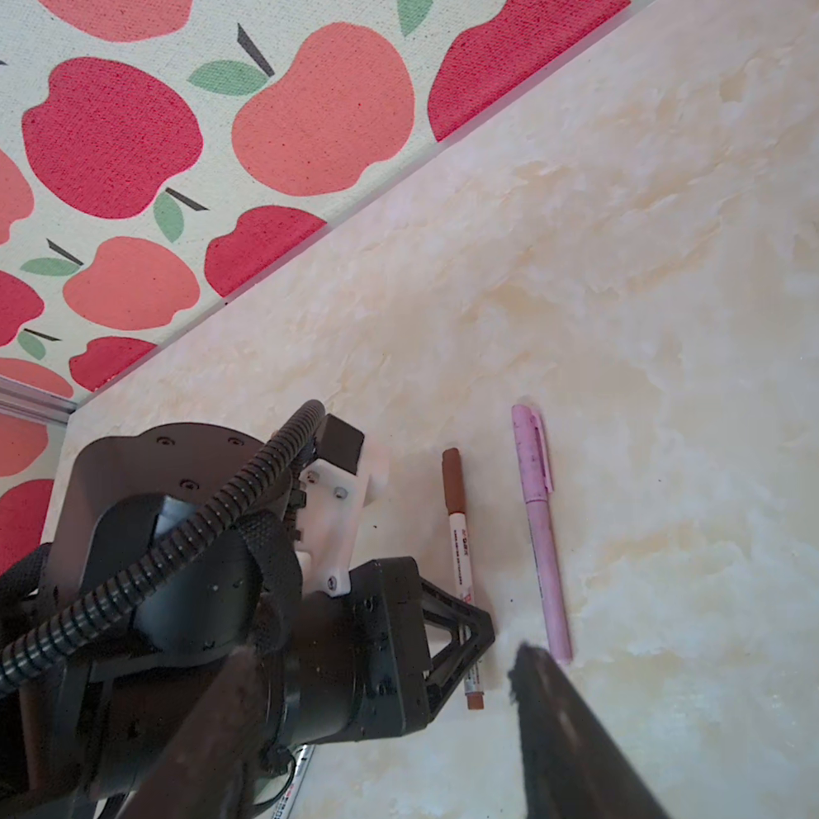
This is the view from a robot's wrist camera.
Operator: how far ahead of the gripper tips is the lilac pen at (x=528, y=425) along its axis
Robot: 8.9 in along the approach axis.
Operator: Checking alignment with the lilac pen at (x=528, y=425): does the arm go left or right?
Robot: Hmm, right.
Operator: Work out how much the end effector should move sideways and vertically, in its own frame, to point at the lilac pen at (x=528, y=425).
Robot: Move the gripper 3.6 in to the right and 3.9 in down.
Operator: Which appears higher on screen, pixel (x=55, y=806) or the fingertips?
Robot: The fingertips are higher in the photo.
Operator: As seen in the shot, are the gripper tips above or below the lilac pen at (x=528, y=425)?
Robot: In the shot, the gripper tips are below the lilac pen at (x=528, y=425).
